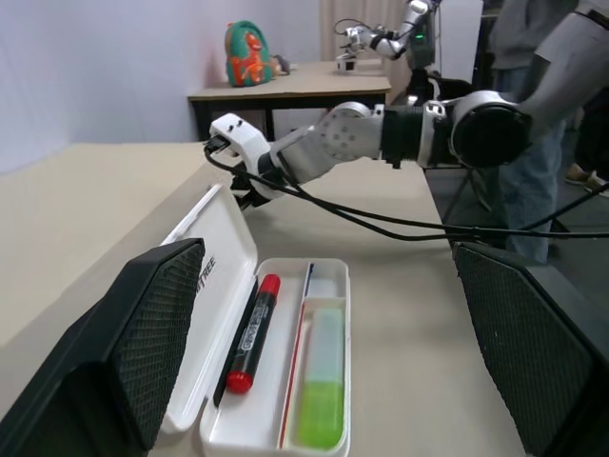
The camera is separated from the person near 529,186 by 108.1cm.
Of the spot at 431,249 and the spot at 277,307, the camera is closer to the spot at 277,307.
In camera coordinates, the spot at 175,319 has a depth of 8.1cm.
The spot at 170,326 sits 7.9cm from the camera.
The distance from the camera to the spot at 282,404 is 24.4cm.
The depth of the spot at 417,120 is 36.0cm.
